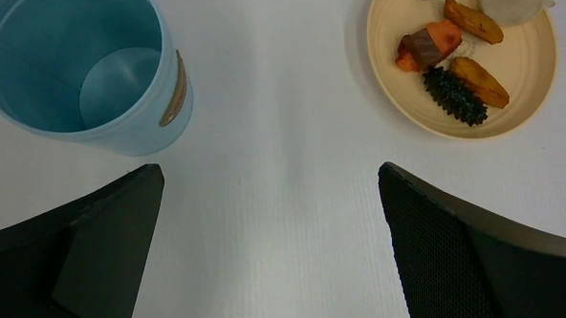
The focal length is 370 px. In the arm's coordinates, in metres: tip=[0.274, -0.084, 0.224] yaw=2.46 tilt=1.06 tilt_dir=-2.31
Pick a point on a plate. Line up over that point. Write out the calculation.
Plate: at (522, 62)
Going straight down, the gripper lands at: (246, 186)
Gap right in the image ≈ 0.288 m
Gap up in the image ≈ 0.128 m
Image right, in the arm's axes = (cos(yaw), sin(yaw)) = (cos(2.46), sin(2.46)) = (-0.777, 0.630)
Image up, in the arm's axes = (-sin(yaw), cos(yaw)) = (-0.630, -0.777)
Move = gap right · image right + gap up · image up = 0.288 · (-0.777, 0.630) + 0.128 · (-0.630, -0.777) = (-0.304, 0.082) m
Target = tip + move = (0.274, -0.084) + (-0.304, 0.082) = (-0.030, -0.002) m
Distance to move = √((-0.304)² + 0.082²) = 0.315 m
Already lined up (within 0.02 m)? 0.315 ≥ 0.02, so no
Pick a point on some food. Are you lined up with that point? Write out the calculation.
Food: at (471, 19)
Going straight down, the gripper lands at: (246, 186)
Gap right in the image ≈ 0.221 m
Gap up in the image ≈ 0.163 m
Image right, in the arm's axes = (cos(yaw), sin(yaw)) = (cos(2.46), sin(2.46)) = (-0.777, 0.630)
Image up, in the arm's axes = (-sin(yaw), cos(yaw)) = (-0.630, -0.777)
Move = gap right · image right + gap up · image up = 0.221 · (-0.777, 0.630) + 0.163 · (-0.630, -0.777) = (-0.274, 0.013) m
Target = tip + move = (0.274, -0.084) + (-0.274, 0.013) = (0.000, -0.071) m
Distance to move = √((-0.274)² + 0.013²) = 0.274 m
Lined up (within 0.02 m)? 0.274 ≥ 0.02, so no
